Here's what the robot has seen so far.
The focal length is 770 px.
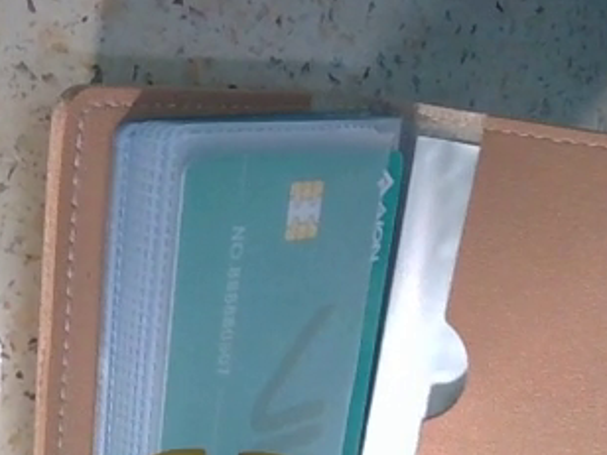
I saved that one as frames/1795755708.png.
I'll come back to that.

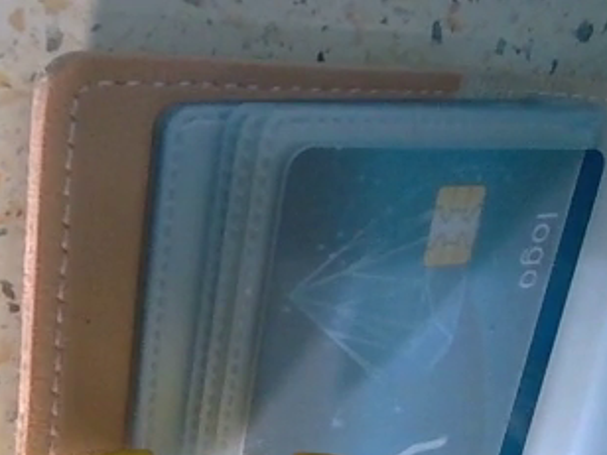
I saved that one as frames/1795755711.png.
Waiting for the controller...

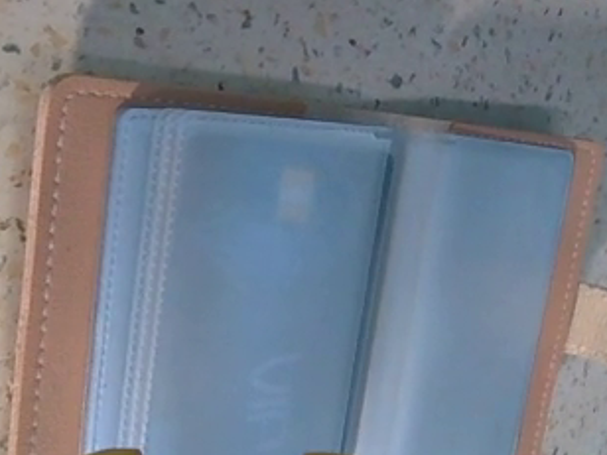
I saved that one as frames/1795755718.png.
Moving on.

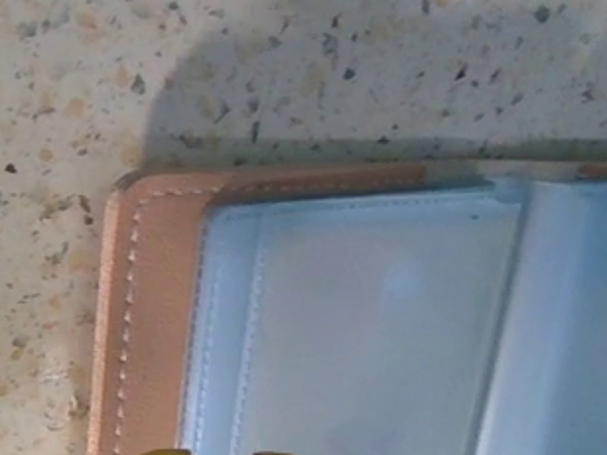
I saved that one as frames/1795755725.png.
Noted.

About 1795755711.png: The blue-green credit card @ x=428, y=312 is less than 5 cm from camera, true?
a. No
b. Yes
a
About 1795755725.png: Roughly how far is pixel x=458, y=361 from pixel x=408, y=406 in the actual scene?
1.2 cm
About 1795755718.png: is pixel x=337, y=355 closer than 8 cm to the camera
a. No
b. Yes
a
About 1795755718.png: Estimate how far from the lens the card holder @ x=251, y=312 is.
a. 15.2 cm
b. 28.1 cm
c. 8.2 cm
a
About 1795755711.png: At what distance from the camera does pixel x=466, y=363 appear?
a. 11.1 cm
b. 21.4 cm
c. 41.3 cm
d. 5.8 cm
a
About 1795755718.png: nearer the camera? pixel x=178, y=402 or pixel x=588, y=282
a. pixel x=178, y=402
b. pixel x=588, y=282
a
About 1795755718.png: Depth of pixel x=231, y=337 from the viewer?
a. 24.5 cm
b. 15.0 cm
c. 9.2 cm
b
